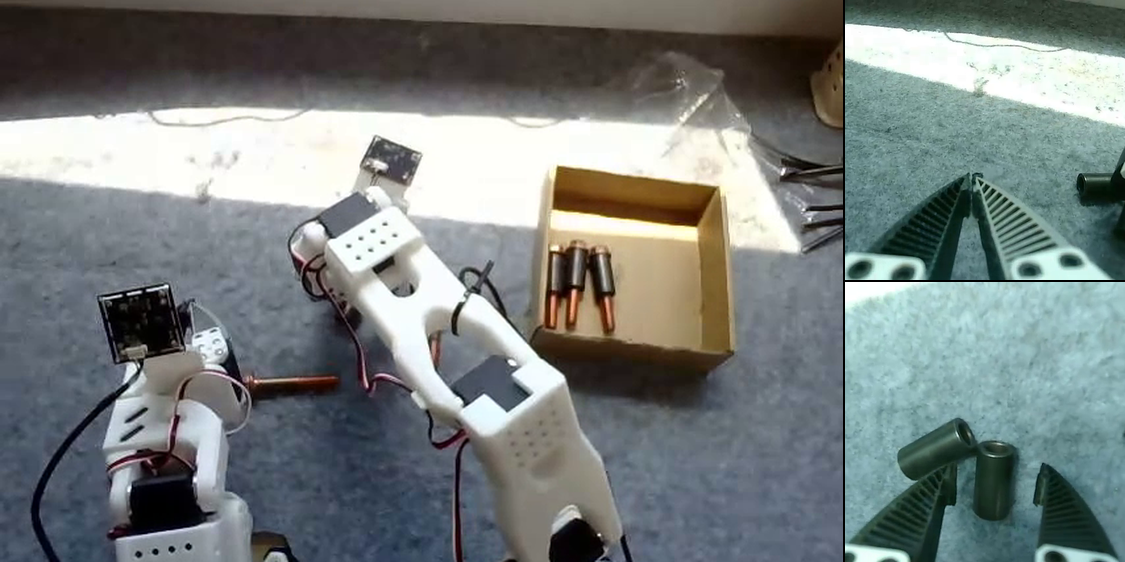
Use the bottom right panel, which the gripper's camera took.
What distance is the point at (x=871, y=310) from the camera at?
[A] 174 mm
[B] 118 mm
B
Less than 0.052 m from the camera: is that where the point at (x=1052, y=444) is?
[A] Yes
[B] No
B
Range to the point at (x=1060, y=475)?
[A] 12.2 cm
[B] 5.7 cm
A
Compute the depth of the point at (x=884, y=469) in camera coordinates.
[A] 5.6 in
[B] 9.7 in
A
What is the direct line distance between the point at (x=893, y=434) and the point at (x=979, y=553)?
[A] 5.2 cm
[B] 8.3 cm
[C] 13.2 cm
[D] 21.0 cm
B
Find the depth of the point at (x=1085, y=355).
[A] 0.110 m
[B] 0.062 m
A
